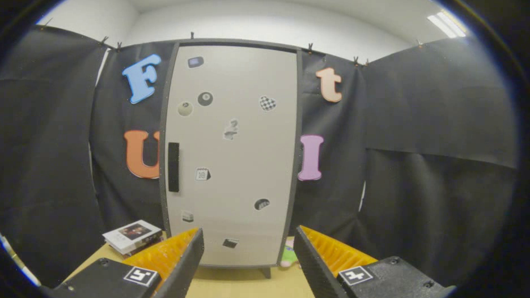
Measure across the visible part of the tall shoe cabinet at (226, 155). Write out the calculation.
Real size ≈ 36.1 cm
Opposite edges: (157, 149), (295, 162)
Size in pixels = √((295 - 157)² + (162 - 149)²) = 139 px
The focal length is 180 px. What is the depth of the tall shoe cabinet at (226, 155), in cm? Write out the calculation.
Depth = focal length × real size / size in pixels = 180 × 36.1 / 139 = 46.7 cm
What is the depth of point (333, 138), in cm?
107.0
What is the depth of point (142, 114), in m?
0.925
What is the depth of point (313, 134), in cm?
106.3
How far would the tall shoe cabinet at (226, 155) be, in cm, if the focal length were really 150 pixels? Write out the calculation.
Depth = focal length × real size / size in pixels = 150 × 36.1 / 139 = 39.0 cm
